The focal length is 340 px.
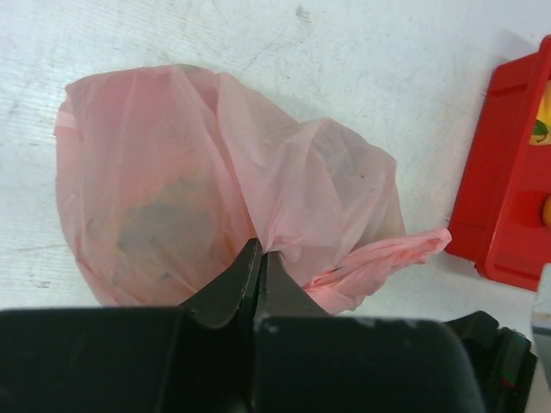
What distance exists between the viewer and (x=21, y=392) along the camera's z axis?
0.030 m

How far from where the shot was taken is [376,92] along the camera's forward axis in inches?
15.43

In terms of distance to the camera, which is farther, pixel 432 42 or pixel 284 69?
pixel 432 42

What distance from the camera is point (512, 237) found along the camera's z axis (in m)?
0.495

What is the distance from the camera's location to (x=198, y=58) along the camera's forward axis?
31.9 cm

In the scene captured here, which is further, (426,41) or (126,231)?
(426,41)

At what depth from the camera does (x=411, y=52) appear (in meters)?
0.401

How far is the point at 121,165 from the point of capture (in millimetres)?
243

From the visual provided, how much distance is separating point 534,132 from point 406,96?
0.539 feet

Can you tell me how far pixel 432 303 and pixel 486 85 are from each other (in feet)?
0.992

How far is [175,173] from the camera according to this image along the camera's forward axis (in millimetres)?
234

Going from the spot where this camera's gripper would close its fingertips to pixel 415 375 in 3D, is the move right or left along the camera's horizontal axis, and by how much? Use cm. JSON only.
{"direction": "right", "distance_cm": 1.8}

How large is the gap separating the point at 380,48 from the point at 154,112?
10.95 inches

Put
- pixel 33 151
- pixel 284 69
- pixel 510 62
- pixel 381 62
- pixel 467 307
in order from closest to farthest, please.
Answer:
pixel 33 151 → pixel 284 69 → pixel 381 62 → pixel 510 62 → pixel 467 307

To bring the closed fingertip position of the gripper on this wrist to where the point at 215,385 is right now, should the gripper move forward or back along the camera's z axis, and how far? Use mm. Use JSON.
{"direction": "back", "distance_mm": 92}

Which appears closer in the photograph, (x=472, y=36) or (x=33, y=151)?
(x=33, y=151)

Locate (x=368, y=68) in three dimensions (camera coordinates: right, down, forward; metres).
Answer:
(0.108, -0.162, 0.384)

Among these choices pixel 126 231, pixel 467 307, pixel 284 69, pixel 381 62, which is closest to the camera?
pixel 126 231

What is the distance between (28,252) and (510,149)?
1.645 ft

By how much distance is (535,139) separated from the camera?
41.8 centimetres

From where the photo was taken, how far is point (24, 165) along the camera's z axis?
0.917 ft

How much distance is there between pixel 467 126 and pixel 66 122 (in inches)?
18.14

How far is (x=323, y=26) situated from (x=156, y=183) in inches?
10.04

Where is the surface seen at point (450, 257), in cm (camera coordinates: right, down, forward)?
(24.4, 6.5, 46.4)

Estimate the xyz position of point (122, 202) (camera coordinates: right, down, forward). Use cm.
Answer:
(-10.6, -0.6, 23.8)

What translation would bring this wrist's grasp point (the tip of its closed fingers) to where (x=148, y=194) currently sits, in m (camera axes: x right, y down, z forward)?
(-0.082, -0.028, 0.086)

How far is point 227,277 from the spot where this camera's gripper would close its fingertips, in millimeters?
49
